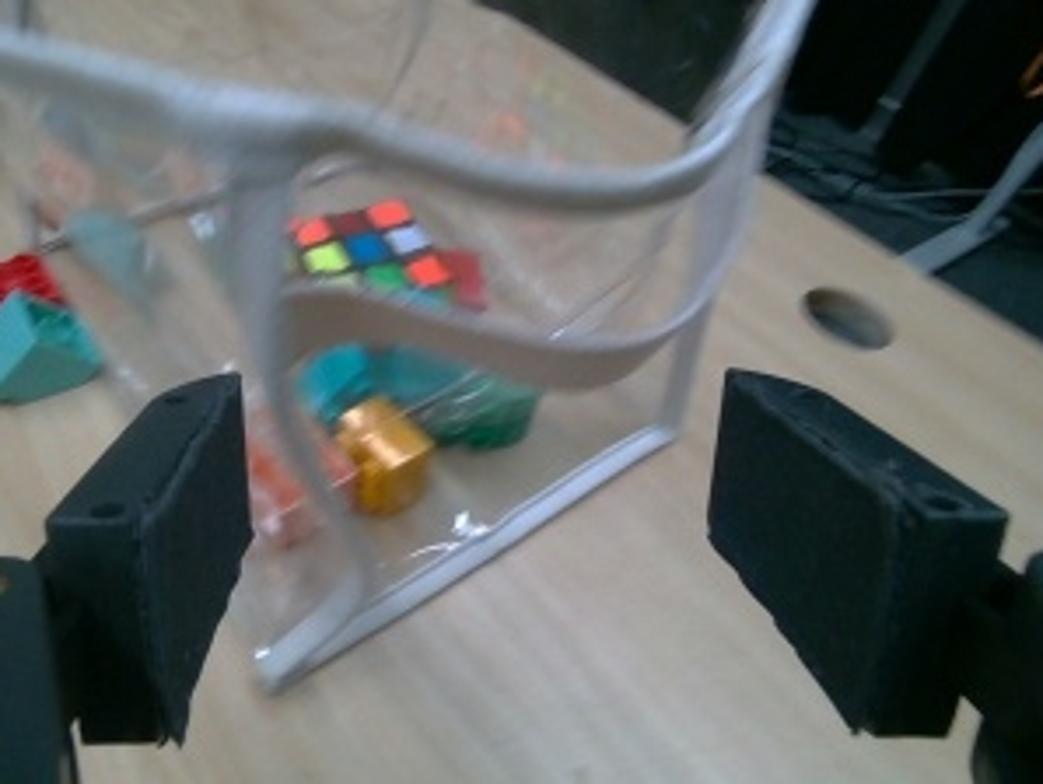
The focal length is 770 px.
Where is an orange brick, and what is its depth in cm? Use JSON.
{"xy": [383, 456], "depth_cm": 26.8}
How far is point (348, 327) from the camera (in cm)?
14.0
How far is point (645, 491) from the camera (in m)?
0.31
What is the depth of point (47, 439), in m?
0.29
